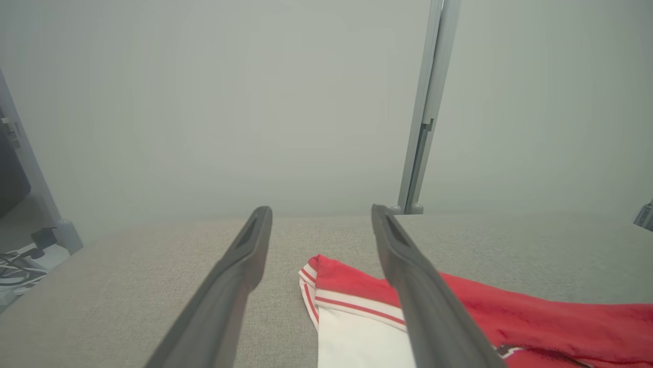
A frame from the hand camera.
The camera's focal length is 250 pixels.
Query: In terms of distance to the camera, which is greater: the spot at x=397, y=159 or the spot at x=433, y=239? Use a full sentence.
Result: Checking the spot at x=397, y=159 against the spot at x=433, y=239, the farther from the camera turns out to be the spot at x=397, y=159.
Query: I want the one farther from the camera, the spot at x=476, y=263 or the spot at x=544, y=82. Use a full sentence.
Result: Of the spot at x=476, y=263 and the spot at x=544, y=82, the more remote from the camera is the spot at x=544, y=82.
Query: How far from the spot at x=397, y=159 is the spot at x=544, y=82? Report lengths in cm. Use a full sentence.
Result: The spot at x=544, y=82 and the spot at x=397, y=159 are 45.3 cm apart.
